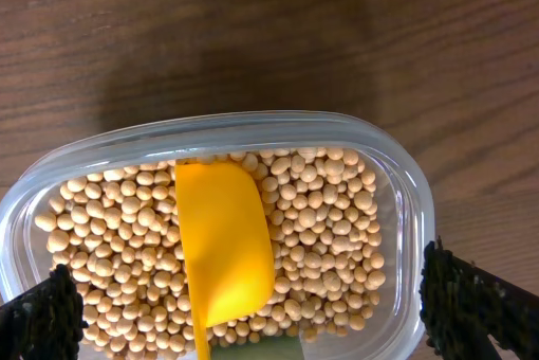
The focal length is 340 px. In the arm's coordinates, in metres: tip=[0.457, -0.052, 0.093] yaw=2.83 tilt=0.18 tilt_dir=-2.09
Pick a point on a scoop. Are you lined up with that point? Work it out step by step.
Scoop: pixel (222, 217)
Where the gripper would land: (235, 234)
Offset right in the image ~ -0.004 m
Offset up in the image ~ 0.007 m
Image right, in the arm's axes = (cos(yaw), sin(yaw)) = (cos(2.83), sin(2.83)) = (-0.952, 0.307)
Image up, in the arm's axes = (-sin(yaw), cos(yaw)) = (-0.307, -0.952)
Move = offset right * image right + offset up * image up = -0.004 * (-0.952, 0.307) + 0.007 * (-0.307, -0.952) = (0.002, -0.008) m
Target = tip + move = (0.457, -0.052) + (0.002, -0.008) = (0.459, -0.060) m
Length of the move = sqrt(0.002**2 + (-0.008)**2) = 0.008 m
Lined up (within 0.02 m)? 0.008 < 0.02, so yes
